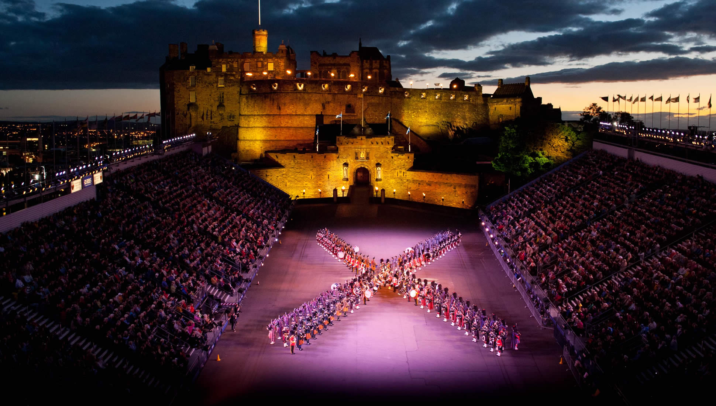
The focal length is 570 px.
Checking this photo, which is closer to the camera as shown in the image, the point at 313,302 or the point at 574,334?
the point at 574,334

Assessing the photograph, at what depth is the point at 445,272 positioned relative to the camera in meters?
31.0

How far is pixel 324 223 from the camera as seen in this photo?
4281cm

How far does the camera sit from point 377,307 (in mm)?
25688

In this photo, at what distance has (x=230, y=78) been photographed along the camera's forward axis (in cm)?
6012

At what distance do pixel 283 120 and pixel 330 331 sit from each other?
133 feet

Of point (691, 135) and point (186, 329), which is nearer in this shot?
point (186, 329)

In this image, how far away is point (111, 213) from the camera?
1085 inches

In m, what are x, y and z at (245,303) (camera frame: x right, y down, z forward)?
(-5.11, 4.58, 25.94)

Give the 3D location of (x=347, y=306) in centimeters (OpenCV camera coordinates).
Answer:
(-47, 449, 2472)

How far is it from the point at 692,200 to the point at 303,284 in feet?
64.4

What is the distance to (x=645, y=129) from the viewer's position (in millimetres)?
40656

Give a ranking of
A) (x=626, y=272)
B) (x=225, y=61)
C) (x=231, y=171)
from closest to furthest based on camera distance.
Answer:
1. (x=626, y=272)
2. (x=231, y=171)
3. (x=225, y=61)

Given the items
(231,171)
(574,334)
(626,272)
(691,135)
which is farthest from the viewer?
(231,171)

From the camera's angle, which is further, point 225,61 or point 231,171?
point 225,61

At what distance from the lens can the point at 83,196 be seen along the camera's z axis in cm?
2780

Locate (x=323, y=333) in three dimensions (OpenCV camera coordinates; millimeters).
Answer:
(-1386, 5201, 22656)

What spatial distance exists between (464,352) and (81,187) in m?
19.2

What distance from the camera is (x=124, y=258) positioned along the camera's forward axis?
23.5 metres

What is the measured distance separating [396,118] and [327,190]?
1661 cm

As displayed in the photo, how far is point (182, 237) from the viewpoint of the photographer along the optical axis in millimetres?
29141

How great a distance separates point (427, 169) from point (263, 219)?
57.4 ft

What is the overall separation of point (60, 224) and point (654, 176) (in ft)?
101
